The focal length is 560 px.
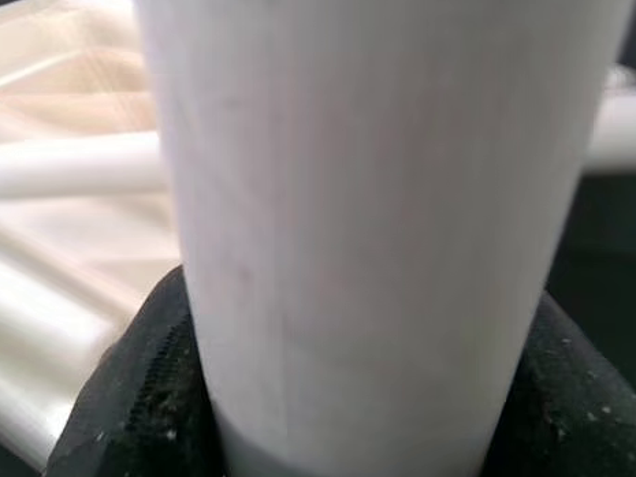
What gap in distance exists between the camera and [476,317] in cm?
5.4

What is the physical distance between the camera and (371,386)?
54mm

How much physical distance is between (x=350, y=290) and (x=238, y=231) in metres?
0.012

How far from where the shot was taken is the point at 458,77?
0.045m

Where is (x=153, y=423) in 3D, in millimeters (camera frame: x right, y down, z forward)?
(-17, 19, 59)

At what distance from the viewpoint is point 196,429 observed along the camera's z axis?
6.2cm

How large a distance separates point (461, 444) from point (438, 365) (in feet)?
0.044

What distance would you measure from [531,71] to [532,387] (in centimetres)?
3.5

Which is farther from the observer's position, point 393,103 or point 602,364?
point 602,364

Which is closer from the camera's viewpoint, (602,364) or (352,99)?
(352,99)

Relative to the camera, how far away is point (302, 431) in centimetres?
5.8

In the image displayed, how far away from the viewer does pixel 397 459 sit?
0.193 feet

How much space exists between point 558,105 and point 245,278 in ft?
0.106

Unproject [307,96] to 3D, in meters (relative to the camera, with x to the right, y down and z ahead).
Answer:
(-0.001, -0.012, 0.046)

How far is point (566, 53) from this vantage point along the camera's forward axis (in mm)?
46

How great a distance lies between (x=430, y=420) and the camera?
0.057 m

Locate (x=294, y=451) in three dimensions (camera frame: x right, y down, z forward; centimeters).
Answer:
(-0.3, 2.2, 6.0)

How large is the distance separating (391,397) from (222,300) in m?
0.019

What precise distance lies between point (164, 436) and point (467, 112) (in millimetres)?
44

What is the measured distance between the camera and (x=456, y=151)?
0.049 m
